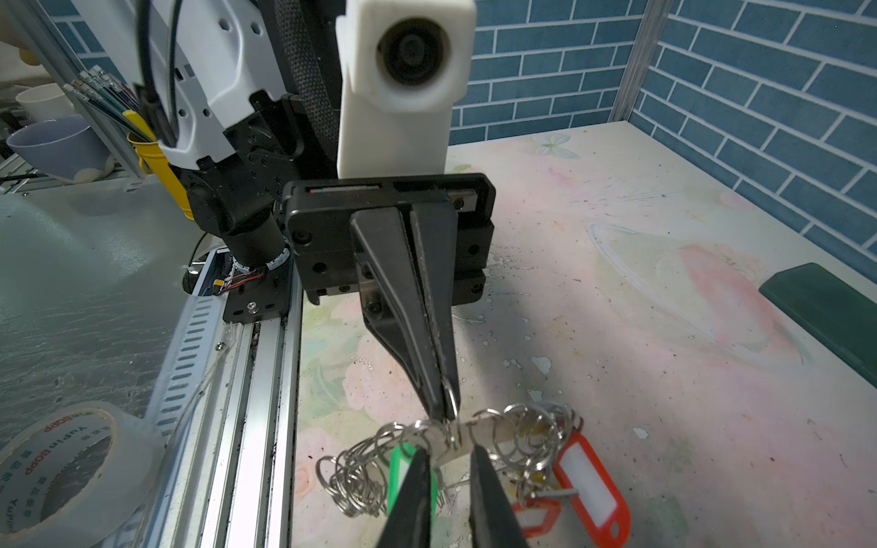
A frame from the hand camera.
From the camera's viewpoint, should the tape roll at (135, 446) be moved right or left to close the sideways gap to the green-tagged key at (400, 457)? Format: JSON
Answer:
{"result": "right"}
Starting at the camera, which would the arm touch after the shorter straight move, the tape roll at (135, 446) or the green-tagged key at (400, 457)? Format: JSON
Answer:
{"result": "the green-tagged key"}
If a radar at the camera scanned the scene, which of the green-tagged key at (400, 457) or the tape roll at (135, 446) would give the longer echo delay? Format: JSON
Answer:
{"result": "the tape roll"}
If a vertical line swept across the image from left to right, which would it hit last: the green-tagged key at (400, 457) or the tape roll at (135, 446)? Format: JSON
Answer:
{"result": "the green-tagged key"}
